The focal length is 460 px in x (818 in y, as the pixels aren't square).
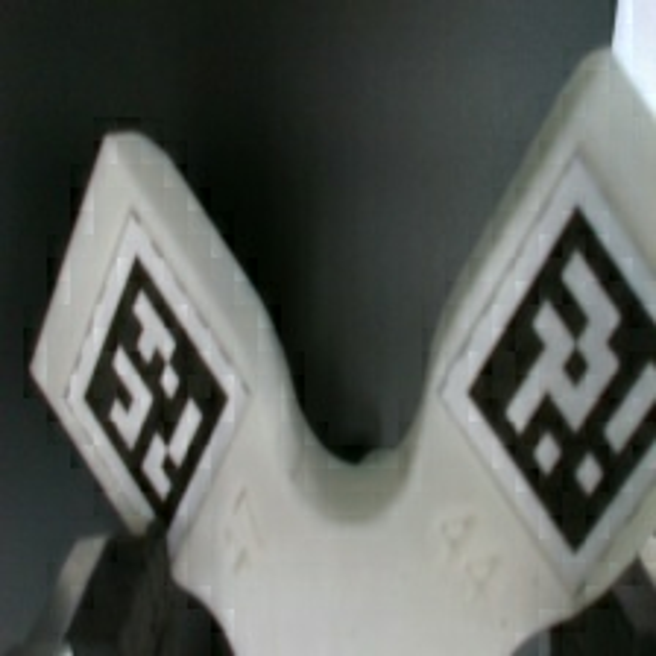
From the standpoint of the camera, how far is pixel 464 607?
0.225 feet

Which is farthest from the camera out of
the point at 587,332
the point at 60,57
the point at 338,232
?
the point at 338,232

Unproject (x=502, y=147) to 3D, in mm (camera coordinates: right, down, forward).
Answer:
(45, -26, 122)

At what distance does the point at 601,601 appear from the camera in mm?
67

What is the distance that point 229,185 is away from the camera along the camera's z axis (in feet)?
0.334

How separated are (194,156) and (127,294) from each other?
3.7 cm

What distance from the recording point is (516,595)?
0.066m

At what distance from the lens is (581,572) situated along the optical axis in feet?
0.210

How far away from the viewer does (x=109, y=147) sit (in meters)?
0.065

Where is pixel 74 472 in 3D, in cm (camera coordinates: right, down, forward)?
(-5.4, 1.8, 9.8)

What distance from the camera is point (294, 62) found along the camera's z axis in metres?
0.103

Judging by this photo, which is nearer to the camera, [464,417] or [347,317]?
[464,417]

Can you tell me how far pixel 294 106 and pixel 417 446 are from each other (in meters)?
0.057

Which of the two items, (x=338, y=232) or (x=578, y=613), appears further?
(x=338, y=232)

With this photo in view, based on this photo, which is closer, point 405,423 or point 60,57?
point 60,57

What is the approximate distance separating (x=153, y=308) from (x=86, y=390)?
0.013 meters

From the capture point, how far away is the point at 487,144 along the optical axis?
12.1cm

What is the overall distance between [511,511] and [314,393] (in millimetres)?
57

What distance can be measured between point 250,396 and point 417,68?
0.070 metres

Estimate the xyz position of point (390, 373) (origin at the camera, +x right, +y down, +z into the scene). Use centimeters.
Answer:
(1.5, 0.7, 11.9)

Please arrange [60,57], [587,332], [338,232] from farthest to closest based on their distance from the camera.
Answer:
[338,232] > [60,57] > [587,332]

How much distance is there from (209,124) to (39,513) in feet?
0.189

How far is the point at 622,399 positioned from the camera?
0.220ft
